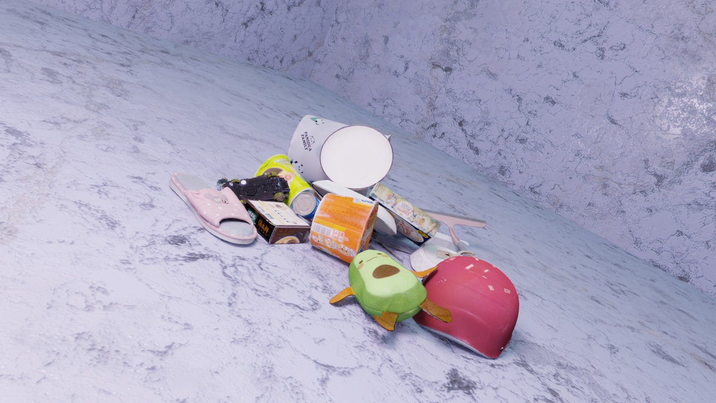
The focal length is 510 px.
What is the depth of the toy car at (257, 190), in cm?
115.4
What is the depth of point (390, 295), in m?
0.91
